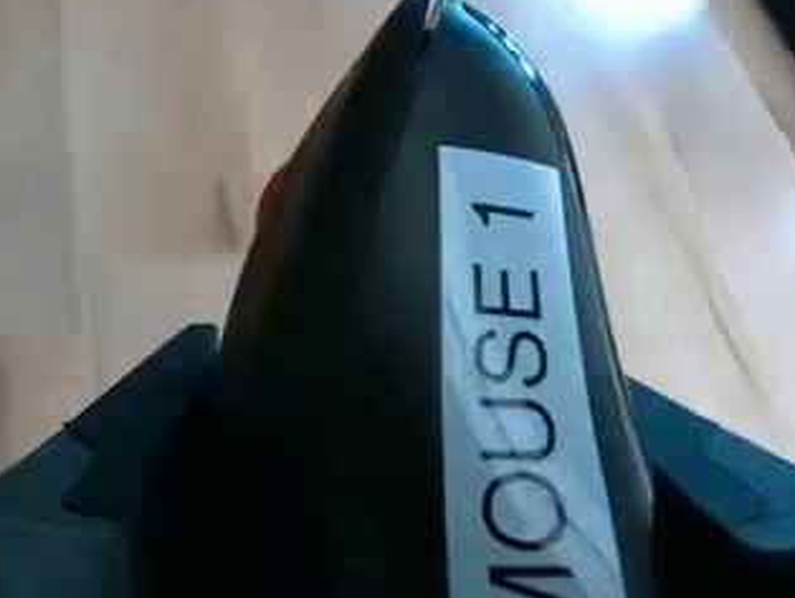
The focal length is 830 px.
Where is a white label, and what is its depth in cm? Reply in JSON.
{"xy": [538, 581], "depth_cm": 5.6}
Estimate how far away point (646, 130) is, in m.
0.294
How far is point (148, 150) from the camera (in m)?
0.180
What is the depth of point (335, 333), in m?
0.064
